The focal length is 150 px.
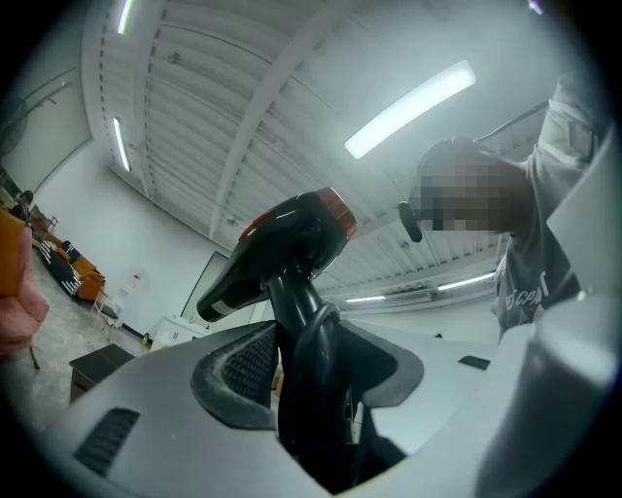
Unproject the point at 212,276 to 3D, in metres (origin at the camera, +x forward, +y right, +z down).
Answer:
(3.049, -2.237, 0.663)

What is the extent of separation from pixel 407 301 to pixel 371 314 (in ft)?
4.459

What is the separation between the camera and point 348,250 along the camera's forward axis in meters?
2.561

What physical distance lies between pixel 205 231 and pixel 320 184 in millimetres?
2892

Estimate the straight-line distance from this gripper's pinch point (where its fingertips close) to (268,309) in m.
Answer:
4.092

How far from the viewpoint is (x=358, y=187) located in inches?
61.17

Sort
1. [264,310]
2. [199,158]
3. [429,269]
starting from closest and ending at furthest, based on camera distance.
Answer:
[199,158], [429,269], [264,310]

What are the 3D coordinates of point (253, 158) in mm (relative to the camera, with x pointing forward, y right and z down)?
(1526, -652, -1082)

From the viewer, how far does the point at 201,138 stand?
1.355 meters

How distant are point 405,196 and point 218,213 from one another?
2.808m

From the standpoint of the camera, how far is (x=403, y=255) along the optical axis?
2277 millimetres

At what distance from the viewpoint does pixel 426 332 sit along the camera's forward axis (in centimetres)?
267.1

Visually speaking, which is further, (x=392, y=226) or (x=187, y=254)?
(x=187, y=254)

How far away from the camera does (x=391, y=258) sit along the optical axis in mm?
2436

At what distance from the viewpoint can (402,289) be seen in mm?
3199

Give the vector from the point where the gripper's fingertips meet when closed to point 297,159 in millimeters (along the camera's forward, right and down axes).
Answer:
(1338, -116, -1031)

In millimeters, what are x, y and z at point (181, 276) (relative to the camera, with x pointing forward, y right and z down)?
(2557, -2737, 612)

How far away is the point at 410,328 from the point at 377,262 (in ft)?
7.375

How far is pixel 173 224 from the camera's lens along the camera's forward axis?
267.3 centimetres

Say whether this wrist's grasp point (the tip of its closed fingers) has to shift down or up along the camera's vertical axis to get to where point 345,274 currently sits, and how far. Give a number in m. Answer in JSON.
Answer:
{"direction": "down", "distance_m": 0.564}

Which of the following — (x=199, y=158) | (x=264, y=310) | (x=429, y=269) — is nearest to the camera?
(x=199, y=158)

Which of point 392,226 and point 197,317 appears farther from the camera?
point 197,317

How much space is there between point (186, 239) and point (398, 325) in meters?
5.758

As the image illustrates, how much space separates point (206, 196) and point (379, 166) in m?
2.726

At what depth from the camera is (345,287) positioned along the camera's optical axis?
12.621ft

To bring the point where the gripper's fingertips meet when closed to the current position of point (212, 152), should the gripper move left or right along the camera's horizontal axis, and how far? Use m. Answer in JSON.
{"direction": "left", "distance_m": 1.263}

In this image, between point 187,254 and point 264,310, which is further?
point 264,310
